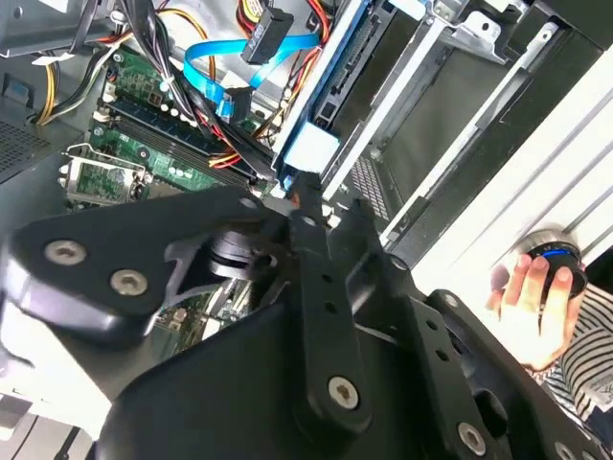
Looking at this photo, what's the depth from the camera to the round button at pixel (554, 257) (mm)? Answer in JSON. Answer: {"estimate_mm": 394}
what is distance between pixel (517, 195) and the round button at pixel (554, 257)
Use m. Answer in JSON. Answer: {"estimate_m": 0.075}
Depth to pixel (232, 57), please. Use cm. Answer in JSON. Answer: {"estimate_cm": 32.9}
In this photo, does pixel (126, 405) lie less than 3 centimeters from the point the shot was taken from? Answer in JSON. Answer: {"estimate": false}
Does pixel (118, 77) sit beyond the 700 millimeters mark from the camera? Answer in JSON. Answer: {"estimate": false}
